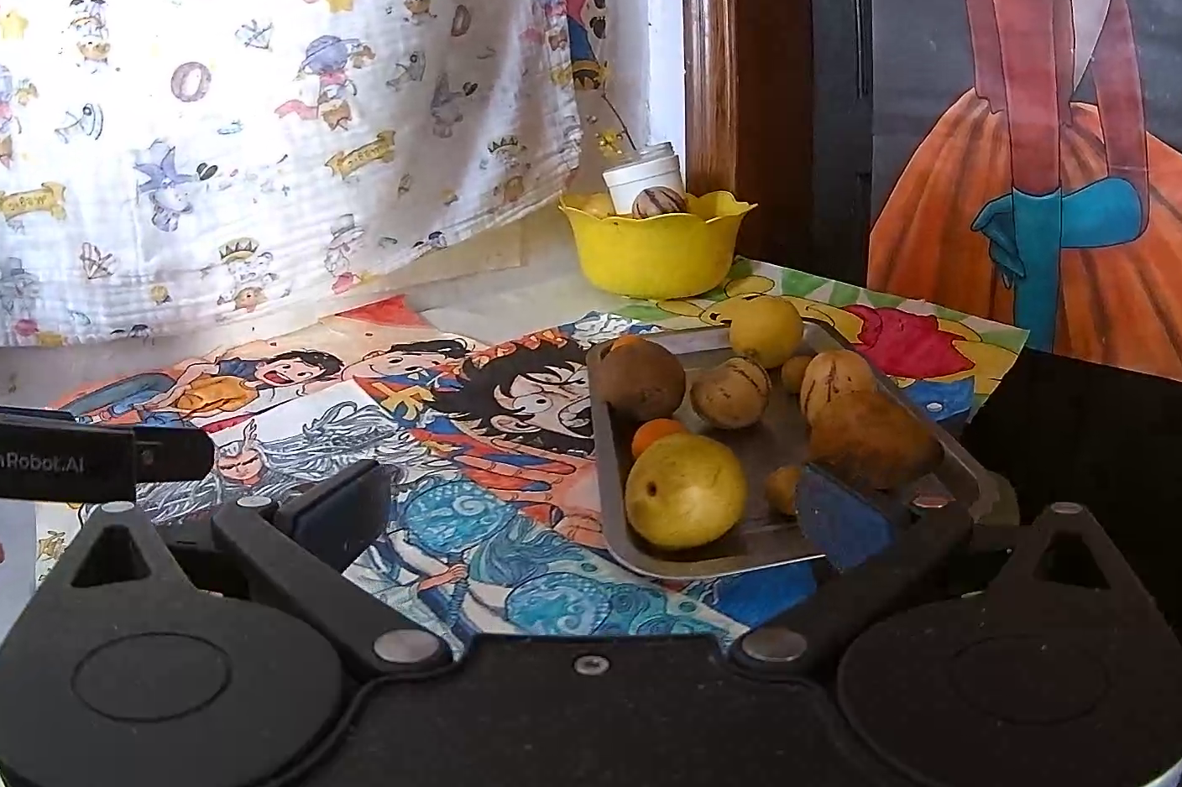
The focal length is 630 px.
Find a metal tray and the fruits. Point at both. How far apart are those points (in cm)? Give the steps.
Metal tray: pixel (955, 466), depth ≈ 29.6 cm
Fruits: pixel (687, 492), depth ≈ 25.7 cm
Gap across the image ≈ 15.9 cm
Depth gap = 29.6 - 25.7 = 3.9 cm
Distance = √(gap across the image² + depth gap²) = √(15.9² + 3.9²) = 16.4 cm
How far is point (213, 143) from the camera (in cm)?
43.4
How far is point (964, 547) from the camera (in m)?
0.074
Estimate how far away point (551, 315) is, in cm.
63.7
